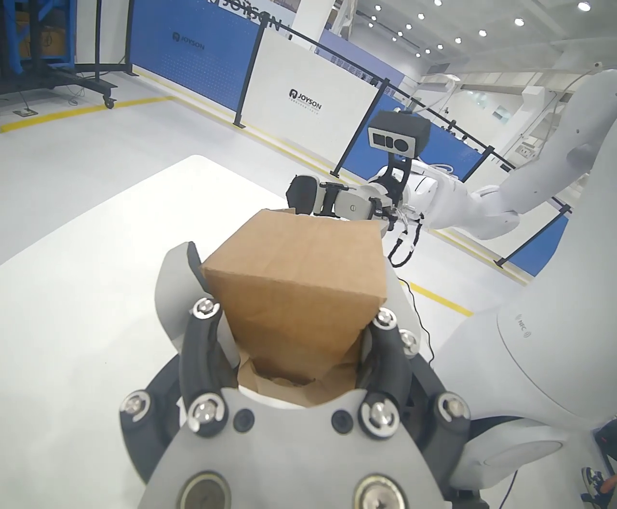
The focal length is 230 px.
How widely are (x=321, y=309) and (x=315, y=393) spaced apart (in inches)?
2.43

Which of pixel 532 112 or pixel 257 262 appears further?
pixel 532 112

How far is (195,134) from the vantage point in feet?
7.503

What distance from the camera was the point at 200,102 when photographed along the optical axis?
9.506 feet

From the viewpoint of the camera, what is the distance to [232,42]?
7.968 ft

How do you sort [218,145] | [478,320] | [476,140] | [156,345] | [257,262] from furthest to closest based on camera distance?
[476,140] > [218,145] > [478,320] > [156,345] > [257,262]

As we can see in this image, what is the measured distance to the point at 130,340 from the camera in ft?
0.990

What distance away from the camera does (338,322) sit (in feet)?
0.305

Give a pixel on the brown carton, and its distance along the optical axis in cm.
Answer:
(299, 250), 10.2 cm

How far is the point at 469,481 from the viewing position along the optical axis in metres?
0.507

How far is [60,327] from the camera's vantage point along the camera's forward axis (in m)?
0.272

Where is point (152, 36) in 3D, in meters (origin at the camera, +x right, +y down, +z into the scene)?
(-1.689, -2.631, 2.492)

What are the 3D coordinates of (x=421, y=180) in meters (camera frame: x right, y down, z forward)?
(0.218, -0.135, 0.389)

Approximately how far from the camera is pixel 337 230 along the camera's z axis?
0.117m

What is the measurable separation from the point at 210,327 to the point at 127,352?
0.978 ft

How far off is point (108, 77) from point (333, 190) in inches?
143.45

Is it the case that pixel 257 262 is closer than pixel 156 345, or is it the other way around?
pixel 257 262

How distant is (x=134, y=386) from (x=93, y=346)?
74 millimetres

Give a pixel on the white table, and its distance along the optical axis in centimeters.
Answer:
[95, 288], 32.4 centimeters
